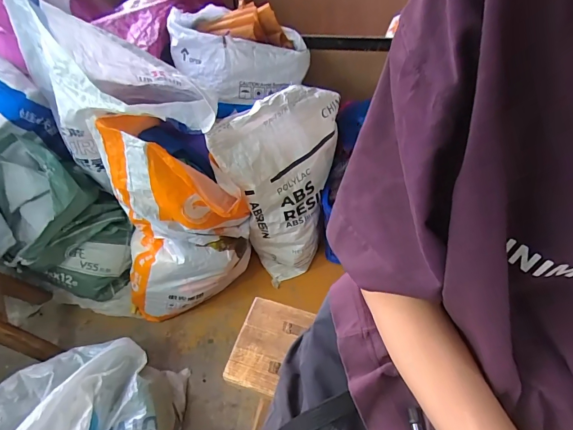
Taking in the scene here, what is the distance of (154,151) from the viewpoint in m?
0.80

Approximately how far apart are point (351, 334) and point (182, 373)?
895 millimetres

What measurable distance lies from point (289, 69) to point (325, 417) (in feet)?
3.29

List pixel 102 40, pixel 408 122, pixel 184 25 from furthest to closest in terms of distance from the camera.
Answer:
pixel 184 25 → pixel 102 40 → pixel 408 122

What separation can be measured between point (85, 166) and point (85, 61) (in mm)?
287

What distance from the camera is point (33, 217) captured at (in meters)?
1.07

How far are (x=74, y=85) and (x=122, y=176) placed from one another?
219 mm

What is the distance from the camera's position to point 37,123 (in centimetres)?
111.2

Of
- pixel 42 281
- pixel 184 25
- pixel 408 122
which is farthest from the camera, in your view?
pixel 42 281

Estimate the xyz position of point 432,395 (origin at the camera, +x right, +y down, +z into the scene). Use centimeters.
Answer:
(11.3, 14.0, 27.5)

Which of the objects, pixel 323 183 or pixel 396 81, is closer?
pixel 396 81

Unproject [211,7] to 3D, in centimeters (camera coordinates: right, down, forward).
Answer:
(-23.4, -63.9, 112.0)

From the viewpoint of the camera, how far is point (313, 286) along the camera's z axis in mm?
1301

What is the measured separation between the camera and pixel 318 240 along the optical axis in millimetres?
1222

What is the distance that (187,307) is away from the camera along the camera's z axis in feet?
3.82

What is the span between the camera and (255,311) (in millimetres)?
566

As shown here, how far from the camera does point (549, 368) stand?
273 millimetres

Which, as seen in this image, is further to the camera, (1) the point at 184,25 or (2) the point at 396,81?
(1) the point at 184,25

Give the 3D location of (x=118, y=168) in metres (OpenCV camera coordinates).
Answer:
(-0.423, -0.115, 0.884)

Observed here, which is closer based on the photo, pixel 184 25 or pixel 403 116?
pixel 403 116

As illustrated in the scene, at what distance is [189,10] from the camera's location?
42.73 inches

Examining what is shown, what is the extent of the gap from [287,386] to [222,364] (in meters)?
0.78

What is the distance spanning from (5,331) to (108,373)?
0.33 m
